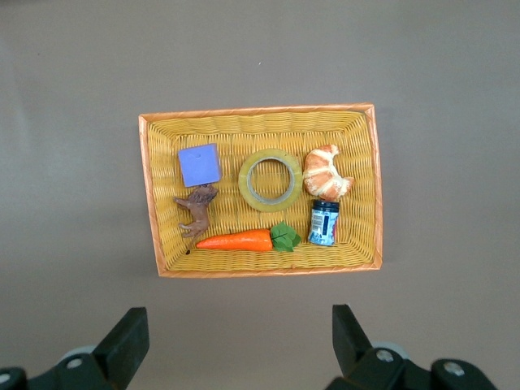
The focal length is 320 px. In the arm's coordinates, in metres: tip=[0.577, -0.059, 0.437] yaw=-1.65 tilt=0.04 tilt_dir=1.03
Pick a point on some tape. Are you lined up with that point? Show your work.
Tape: at (266, 205)
Going straight down, the gripper lands at: (261, 207)
Error right in the image ≈ 0.008 m
Error up in the image ≈ 0.004 m
Image right, in the arm's axes = (cos(yaw), sin(yaw)) = (cos(-1.65), sin(-1.65)) = (-0.079, -0.997)
Image up, in the arm's axes = (-sin(yaw), cos(yaw)) = (0.997, -0.079)
Move = error right × image right + error up × image up = 0.008 × (-0.079, -0.997) + 0.004 × (0.997, -0.079) = (0.003, -0.008) m
Goal = tip + move = (0.577, -0.059) + (0.003, -0.008) = (0.580, -0.067) m
Distance to move = √(0.003² + (-0.008)²) = 0.009 m
Lined up (within 0.02 m)? 0.009 < 0.02, so yes
